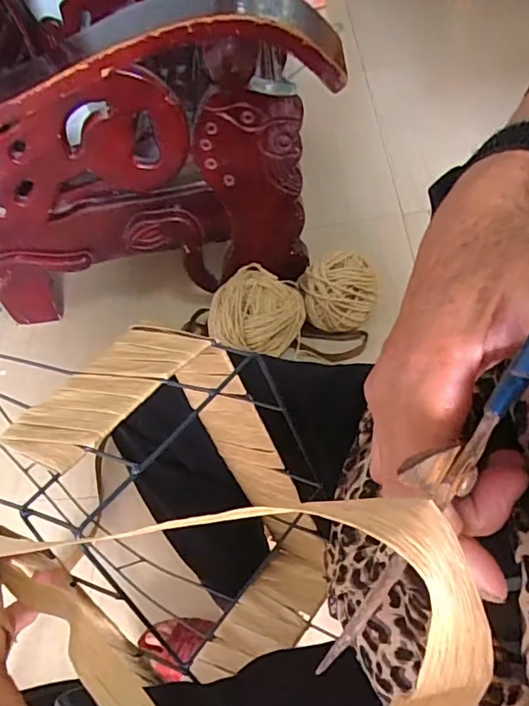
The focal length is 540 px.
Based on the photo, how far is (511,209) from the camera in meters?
0.21

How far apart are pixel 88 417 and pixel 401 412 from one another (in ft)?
0.85

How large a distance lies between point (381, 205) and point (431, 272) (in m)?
1.60

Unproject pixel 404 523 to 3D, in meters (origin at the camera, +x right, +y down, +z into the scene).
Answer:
(0.038, 0.047, 0.146)

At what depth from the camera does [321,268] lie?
1.01m

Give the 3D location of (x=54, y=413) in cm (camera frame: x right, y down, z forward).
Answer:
(-16.3, 4.7, 40.1)

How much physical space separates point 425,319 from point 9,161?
85.9 centimetres

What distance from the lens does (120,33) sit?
0.83m

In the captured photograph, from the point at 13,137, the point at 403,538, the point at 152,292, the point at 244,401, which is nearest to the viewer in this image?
the point at 403,538

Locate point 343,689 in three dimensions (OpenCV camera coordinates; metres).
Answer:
(0.056, 0.237, 0.363)

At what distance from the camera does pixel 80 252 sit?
3.410 feet

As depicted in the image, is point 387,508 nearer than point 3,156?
Yes

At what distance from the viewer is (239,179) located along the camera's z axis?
923mm

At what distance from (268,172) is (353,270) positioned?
0.23 m

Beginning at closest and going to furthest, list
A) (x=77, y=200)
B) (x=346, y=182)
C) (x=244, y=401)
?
(x=244, y=401), (x=77, y=200), (x=346, y=182)

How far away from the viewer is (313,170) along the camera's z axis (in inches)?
62.79

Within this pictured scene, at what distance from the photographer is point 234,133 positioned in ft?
2.83

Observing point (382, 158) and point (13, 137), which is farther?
point (382, 158)

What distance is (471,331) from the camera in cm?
18.7

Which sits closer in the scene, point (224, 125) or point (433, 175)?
point (224, 125)

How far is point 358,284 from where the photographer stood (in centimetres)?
100.4

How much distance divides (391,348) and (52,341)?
1145 mm

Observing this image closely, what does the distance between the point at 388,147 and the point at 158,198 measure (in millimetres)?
1009
